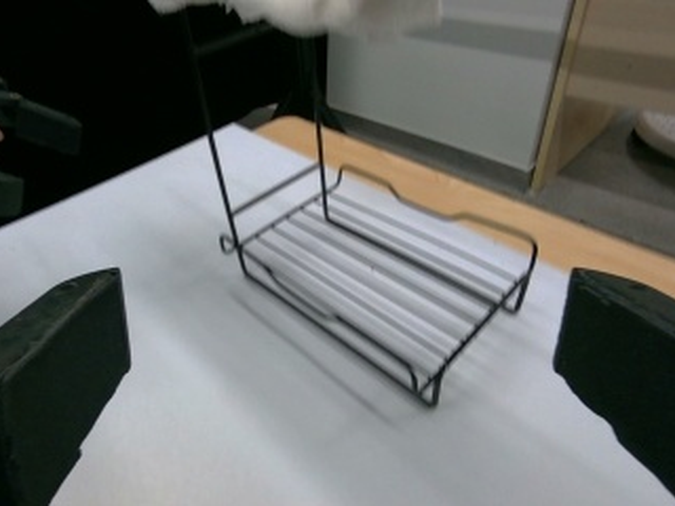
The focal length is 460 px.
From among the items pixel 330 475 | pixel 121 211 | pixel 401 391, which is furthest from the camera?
pixel 121 211

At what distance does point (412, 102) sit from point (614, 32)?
62.4 centimetres

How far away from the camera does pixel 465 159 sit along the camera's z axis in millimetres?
1624

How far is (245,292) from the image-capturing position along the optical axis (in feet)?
1.277

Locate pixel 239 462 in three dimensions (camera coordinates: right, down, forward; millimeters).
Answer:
(-60, 128, 275)

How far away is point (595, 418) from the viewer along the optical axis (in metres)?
0.293

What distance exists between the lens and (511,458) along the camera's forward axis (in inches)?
10.82

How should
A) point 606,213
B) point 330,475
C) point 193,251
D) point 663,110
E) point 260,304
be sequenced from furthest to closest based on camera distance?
point 606,213 → point 663,110 → point 193,251 → point 260,304 → point 330,475

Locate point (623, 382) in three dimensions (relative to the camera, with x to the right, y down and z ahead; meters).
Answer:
(0.048, 0.022, 0.081)

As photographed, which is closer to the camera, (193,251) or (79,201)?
(193,251)

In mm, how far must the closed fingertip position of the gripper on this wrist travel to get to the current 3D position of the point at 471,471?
211

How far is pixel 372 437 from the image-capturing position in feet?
0.940

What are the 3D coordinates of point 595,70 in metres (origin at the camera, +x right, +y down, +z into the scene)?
(0.680, -0.484, 1.268)

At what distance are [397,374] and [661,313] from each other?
0.255m

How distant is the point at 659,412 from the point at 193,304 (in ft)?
1.151

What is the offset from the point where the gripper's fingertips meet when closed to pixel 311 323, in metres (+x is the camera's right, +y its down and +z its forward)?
(-0.021, 0.049, 0.246)

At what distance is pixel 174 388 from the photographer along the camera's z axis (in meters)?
0.317

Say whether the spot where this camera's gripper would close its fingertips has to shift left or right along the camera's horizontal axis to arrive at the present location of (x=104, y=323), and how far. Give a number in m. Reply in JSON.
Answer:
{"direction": "left", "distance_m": 0.041}

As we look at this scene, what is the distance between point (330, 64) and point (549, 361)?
1710 mm

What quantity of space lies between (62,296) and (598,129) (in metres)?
1.991

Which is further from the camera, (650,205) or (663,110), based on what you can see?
(650,205)

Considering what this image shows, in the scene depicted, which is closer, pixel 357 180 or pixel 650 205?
pixel 357 180

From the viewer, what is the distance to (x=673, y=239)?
133.2 centimetres

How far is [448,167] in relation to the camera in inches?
65.14

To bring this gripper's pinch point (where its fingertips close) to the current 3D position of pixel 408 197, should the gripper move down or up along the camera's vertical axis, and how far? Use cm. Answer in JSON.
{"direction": "up", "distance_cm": 6.8}

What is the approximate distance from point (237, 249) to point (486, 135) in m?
1.320

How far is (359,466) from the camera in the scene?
0.272 m
